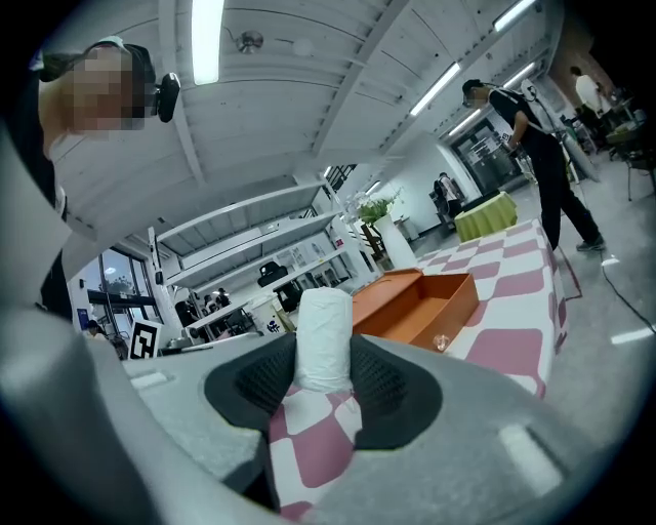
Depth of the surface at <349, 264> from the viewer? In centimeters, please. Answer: 216.8 cm
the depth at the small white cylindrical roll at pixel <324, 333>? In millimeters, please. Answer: 93 mm
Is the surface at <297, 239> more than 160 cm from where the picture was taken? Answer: yes
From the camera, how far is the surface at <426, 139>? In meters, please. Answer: 3.051 m
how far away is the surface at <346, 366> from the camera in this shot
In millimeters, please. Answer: 89 mm
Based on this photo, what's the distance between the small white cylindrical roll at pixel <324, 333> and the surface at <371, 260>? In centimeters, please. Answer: 171.7 cm
